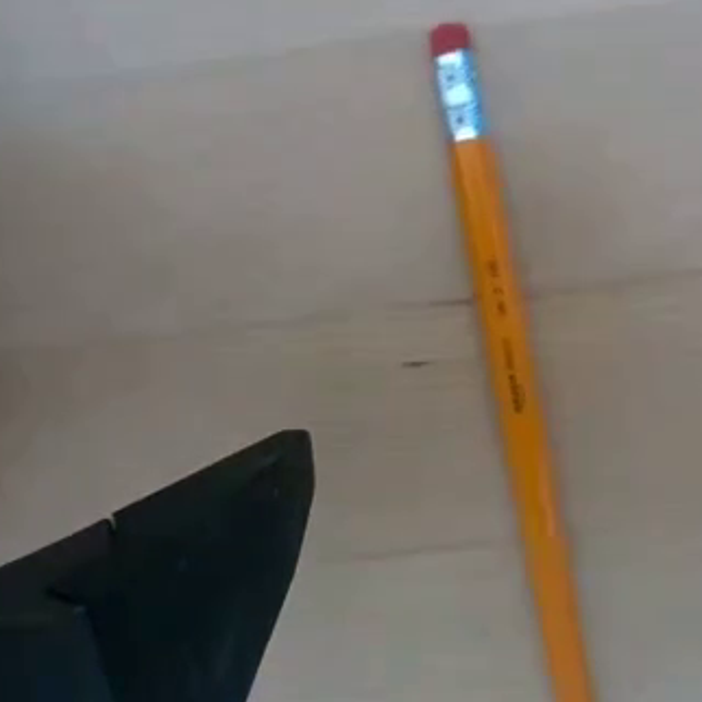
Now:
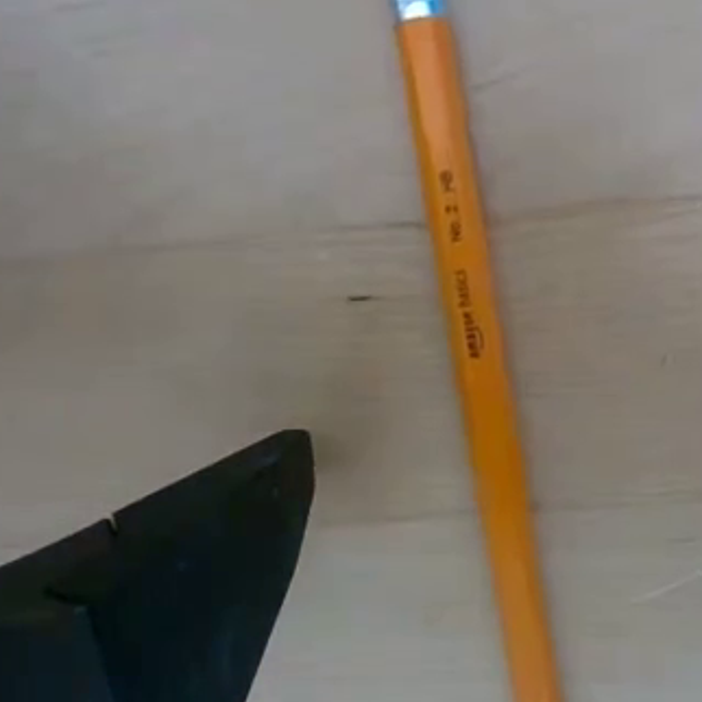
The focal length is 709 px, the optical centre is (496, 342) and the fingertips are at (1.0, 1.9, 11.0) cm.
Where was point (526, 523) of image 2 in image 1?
[562, 546]
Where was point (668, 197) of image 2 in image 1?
[673, 273]
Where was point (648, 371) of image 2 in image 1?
[662, 417]
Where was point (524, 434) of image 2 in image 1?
[559, 473]
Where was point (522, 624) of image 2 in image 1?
[561, 635]
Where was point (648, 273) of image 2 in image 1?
[659, 335]
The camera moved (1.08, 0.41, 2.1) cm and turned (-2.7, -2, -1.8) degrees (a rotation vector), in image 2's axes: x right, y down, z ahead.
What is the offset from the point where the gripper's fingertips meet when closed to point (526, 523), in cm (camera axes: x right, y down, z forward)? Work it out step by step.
Match in image 1: (562, 546)
Lens distortion: small
With the camera's turn undone = (562, 546) rotated by (2.7, 2, 1.8) degrees = (580, 513)
Disparity in x = 580 - 526 = 54 px
Pixels from centre = 580 - 496 = 84 px
Depth = (focal length · move right - pixels from centre · move ahead) / disparity = (709 · 1.08 - 84 · 2.1) / 54 = (765.72 - 176.4) / 54 = 589.32 / 54 = 10.9 cm
Right of the camera = (x - centre x) · depth / focal length = (526 - 496) · 10.9 / 709 = 0.5 cm
Down from the camera = (y - centre y) · depth / focal length = (523 - 342) · 10.9 / 709 = 2.8 cm
From the fingertips = (right, down, depth) - fingertips = (0.5, 2.8, 10.9) - (1.0, 1.9, 11.0) = (-0.5, 0.9, -0.1) cm
Between the fingers? yes
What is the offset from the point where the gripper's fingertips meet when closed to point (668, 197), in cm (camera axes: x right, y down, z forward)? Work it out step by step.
Match in image 1: (673, 273)
Lens distortion: small
With the camera's turn undone = (673, 273) rotated by (2.7, 2, 1.8) degrees = (703, 244)
Disparity in y = 244 - 197 = 47 px
Pixels from centre = 244 - 342 = -98 px
Depth = (focal length · move down - pixels from centre · move ahead) / disparity = (709 · 0.41 - (-98) · 2.1) / 47 = (290.69 - (-205.8)) / 47 = 496.49 / 47 = 10.6 cm
Right of the camera = (x - centre x) · depth / focal length = (668 - 496) · 10.6 / 709 = 2.6 cm
Down from the camera = (y - centre y) · depth / focal length = (197 - 342) · 10.6 / 709 = -2.2 cm
From the fingertips = (right, down, depth) - fingertips = (2.6, -2.2, 10.6) - (1.0, 1.9, 11.0) = (1.6, -4.1, -0.4) cm
Between the fingers? no
